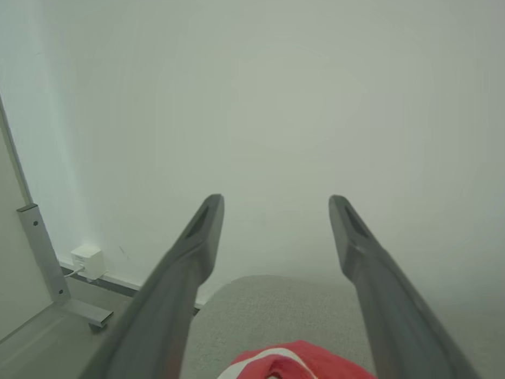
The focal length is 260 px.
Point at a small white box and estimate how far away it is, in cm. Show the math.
Pixel: (86, 255)
Edge pixels: (84, 244), (92, 279)
Size in pixels = sqrt((92 - 84)**2 + (279 - 244)**2) = 36 px
Real size ~ 11.1 cm
Distance from the camera = focal length * real size / size in pixels = 260 * 11.1 / 36 = 80.2 cm
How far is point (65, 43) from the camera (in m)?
0.628
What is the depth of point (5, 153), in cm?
59.1
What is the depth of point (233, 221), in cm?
61.9
